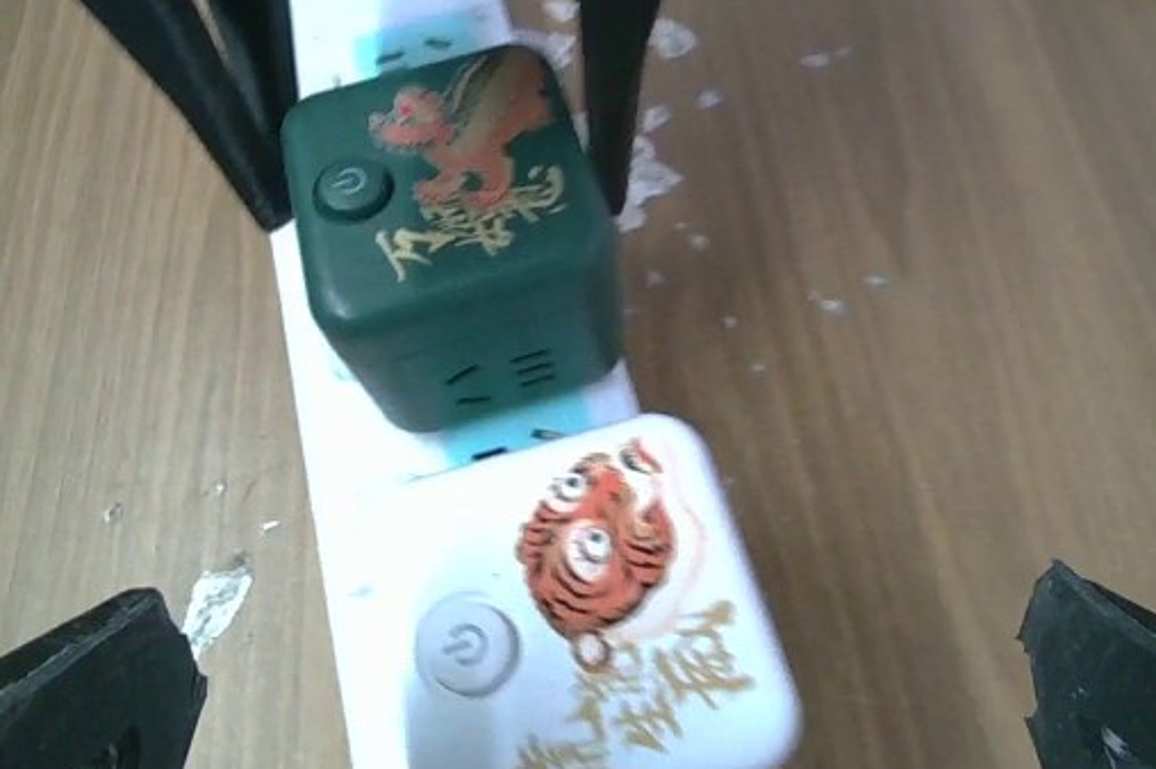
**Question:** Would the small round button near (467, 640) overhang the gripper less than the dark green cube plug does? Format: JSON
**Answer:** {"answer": "yes"}

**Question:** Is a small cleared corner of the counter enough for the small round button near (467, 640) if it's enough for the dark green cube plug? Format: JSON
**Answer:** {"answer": "yes"}

